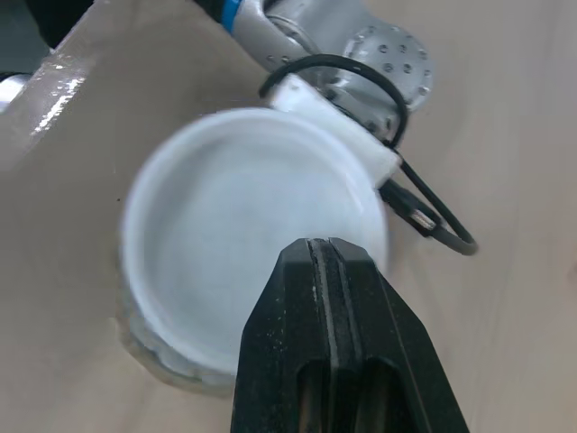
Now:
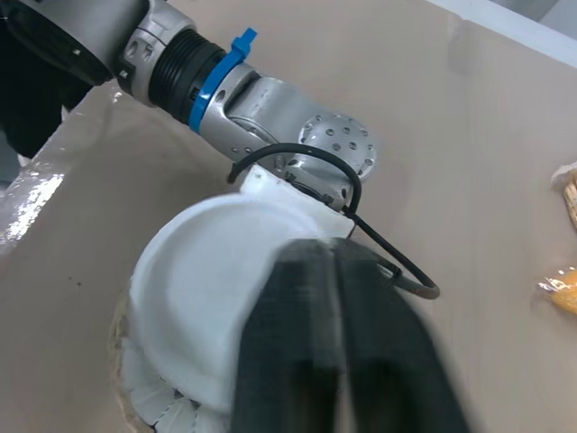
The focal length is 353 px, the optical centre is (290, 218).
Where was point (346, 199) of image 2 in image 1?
[390, 132]
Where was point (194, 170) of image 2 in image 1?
[225, 80]
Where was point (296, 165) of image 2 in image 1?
[338, 84]
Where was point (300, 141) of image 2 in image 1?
[347, 55]
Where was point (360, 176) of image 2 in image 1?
[409, 106]
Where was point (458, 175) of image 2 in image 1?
[520, 118]
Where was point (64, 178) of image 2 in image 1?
[88, 74]
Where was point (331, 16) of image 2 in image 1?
out of view
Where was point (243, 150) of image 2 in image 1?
[280, 59]
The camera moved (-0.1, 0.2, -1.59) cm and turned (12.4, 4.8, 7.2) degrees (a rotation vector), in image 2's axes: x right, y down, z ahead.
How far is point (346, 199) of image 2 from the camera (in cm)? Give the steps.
In image 1: (390, 132)
Lens distortion: small
With the camera's turn undone = (390, 132) rotated by (-12.4, -4.8, -7.2) degrees = (350, 201)
Disparity in x = 350 - 346 = 4 px, too small to triangulate
Depth ≈ 21.6 cm
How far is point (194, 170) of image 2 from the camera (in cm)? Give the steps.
In image 1: (225, 80)
Lens distortion: small
With the camera's turn undone = (225, 80) rotated by (-12.4, -4.8, -7.2) degrees = (187, 171)
Disparity in x = 187 - 194 = -7 px, too small to triangulate
Depth ≈ 28.2 cm
